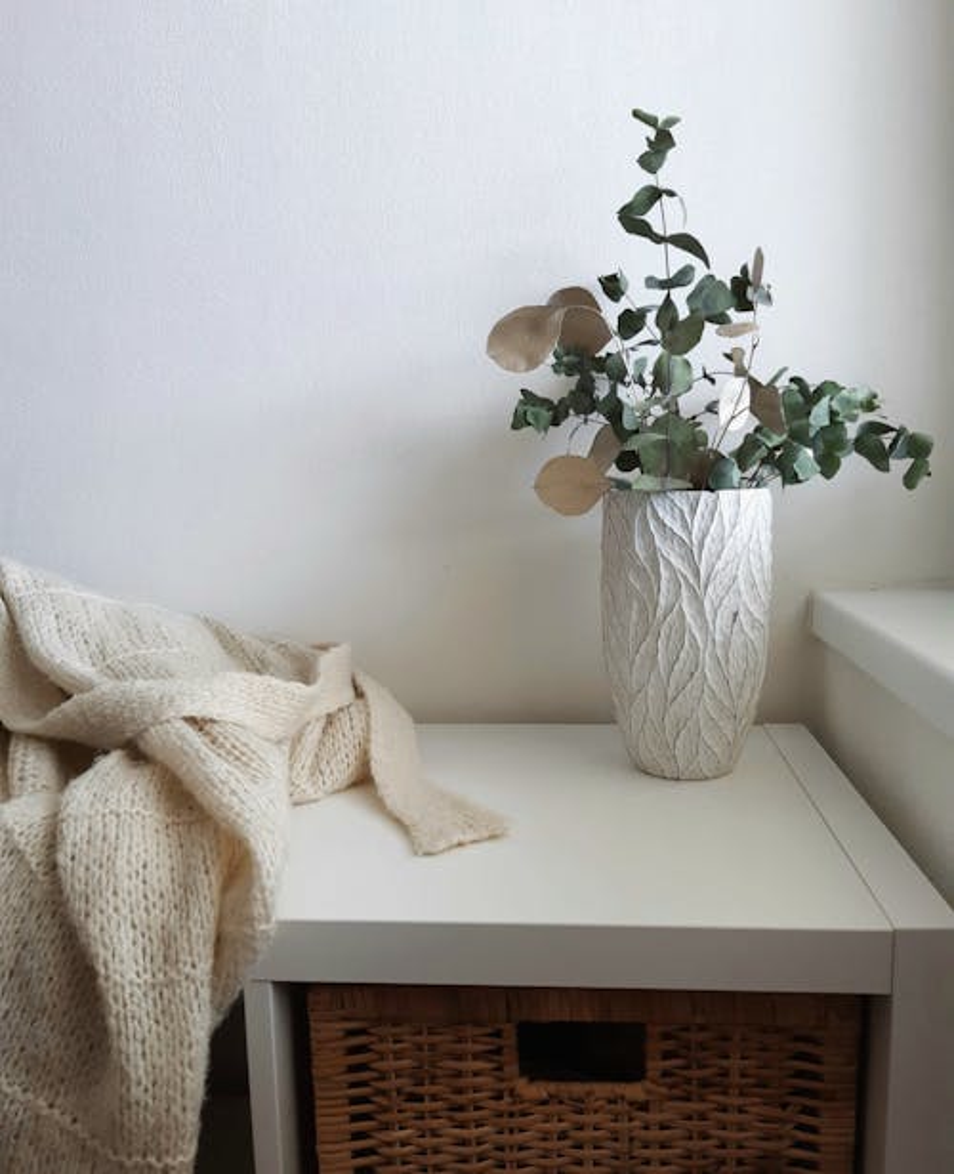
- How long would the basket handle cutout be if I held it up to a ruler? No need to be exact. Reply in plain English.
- The estimate for the length of the basket handle cutout is 88mm.
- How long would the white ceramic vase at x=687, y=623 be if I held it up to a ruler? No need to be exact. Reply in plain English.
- The estimate for the length of the white ceramic vase at x=687, y=623 is 199mm.
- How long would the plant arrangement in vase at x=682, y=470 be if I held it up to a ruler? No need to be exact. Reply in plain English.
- The estimate for the length of the plant arrangement in vase at x=682, y=470 is 464mm.
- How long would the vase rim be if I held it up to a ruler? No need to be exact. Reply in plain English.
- The estimate for the length of the vase rim is 110mm.
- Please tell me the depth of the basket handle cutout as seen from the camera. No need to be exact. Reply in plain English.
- Along the camera's viewing axis, the basket handle cutout is 1109mm out.
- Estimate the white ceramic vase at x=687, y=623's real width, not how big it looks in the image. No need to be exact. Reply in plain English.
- The real width of the white ceramic vase at x=687, y=623 is roughly 116mm.
